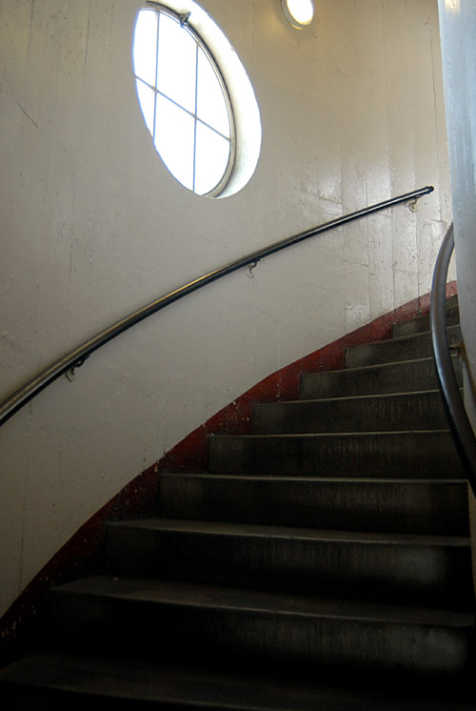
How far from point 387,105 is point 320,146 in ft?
2.80

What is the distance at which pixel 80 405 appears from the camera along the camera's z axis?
6.60 ft

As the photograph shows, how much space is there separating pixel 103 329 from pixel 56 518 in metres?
0.73

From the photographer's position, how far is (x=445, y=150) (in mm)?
4199

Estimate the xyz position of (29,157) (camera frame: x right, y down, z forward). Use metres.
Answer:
(-0.73, -0.69, 1.87)

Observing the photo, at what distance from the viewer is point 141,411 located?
7.55 ft

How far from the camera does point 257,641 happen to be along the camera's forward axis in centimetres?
151

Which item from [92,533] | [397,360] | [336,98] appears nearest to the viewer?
[92,533]

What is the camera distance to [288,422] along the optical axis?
2.66m

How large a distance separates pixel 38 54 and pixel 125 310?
98 cm

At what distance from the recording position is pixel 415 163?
13.2ft

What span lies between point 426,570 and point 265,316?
172 centimetres

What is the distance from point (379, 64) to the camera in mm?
3984

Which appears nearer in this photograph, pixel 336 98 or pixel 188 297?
pixel 188 297

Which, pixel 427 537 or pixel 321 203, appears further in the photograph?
pixel 321 203

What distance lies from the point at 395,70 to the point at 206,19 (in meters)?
1.71

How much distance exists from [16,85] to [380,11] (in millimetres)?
3301

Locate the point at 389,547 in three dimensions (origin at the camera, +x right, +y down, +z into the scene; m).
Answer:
(0.46, 0.58, 1.62)

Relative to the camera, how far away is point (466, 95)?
1.32 m

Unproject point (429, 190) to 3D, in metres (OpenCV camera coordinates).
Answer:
(1.39, -1.20, 3.97)

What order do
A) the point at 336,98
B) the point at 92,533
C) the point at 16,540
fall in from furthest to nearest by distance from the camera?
1. the point at 336,98
2. the point at 92,533
3. the point at 16,540

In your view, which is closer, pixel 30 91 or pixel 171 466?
pixel 30 91

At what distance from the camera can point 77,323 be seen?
79.3 inches
